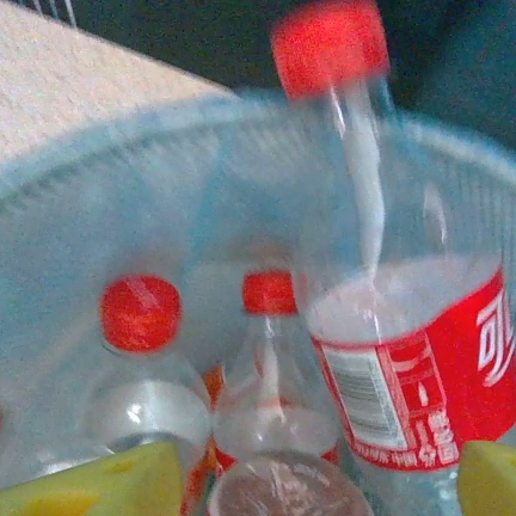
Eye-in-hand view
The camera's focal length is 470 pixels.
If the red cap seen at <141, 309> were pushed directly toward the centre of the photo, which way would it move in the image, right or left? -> Right.
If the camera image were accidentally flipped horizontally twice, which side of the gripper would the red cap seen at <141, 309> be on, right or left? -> Left.
